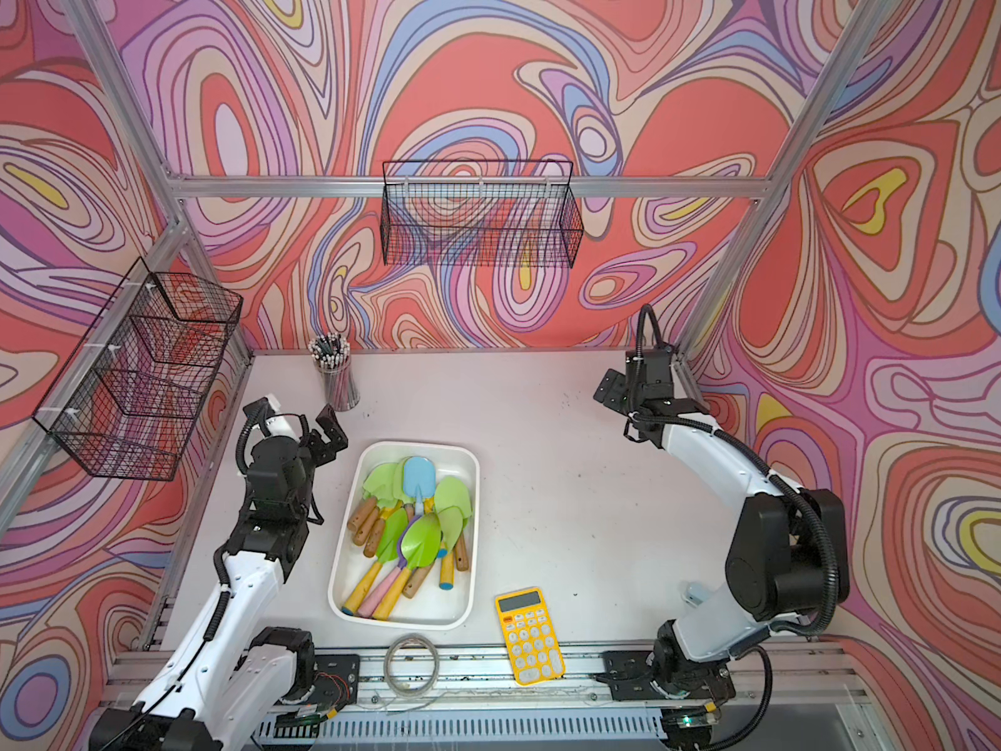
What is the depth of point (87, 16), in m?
0.688
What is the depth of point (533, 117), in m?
0.844
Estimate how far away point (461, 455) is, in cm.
95.3
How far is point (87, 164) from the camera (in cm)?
72.7
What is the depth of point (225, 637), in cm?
46.2
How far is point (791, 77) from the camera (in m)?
0.788
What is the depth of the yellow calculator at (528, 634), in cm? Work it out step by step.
Edges: (504, 640), (552, 628)
Actual size ≈ 8.6 cm
Size in pixels = √((552 − 504)² + (640 − 628)²) = 49 px
Focal length ≈ 460 px
Depth = focal length × actual size / size in pixels = 460 × 8.6 / 49 = 80.7 cm
